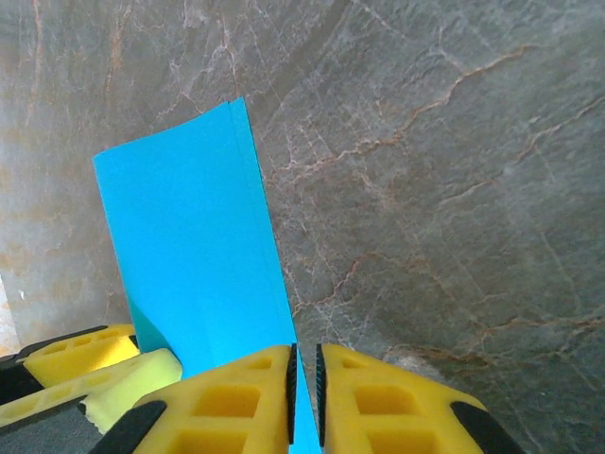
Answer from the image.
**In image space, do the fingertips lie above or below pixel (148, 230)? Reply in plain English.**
In the image, the fingertips are below pixel (148, 230).

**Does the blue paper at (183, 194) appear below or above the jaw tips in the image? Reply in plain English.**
In the image, the blue paper at (183, 194) is above the jaw tips.

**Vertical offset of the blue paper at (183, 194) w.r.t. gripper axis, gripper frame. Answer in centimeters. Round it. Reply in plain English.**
I'd say 2 centimetres up.

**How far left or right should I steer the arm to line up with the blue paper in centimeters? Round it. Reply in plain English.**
Probably 5 centimetres left.

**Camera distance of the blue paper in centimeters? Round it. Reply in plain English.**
Close to 15 centimetres.

